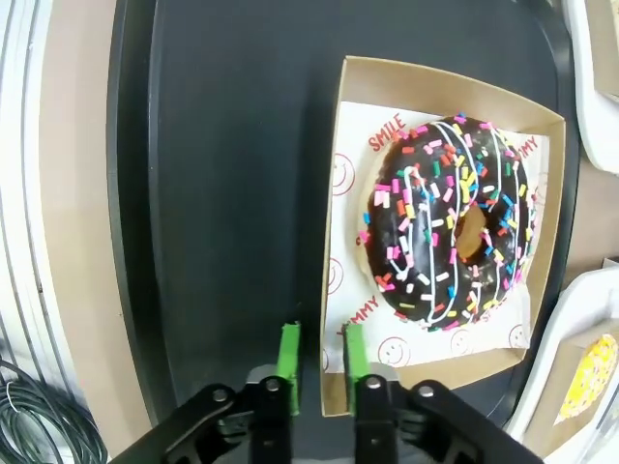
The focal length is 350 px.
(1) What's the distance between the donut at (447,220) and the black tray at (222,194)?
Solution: approx. 8.1 cm
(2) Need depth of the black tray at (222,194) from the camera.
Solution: approx. 12.6 cm
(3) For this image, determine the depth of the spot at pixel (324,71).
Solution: approx. 12.1 cm
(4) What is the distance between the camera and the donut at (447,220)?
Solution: approx. 11.8 cm
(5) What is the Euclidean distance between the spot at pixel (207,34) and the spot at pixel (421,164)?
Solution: approx. 8.9 cm
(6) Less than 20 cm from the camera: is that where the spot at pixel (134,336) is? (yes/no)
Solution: yes
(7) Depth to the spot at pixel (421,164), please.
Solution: approx. 11.2 cm
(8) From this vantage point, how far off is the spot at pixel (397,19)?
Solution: approx. 11.9 cm
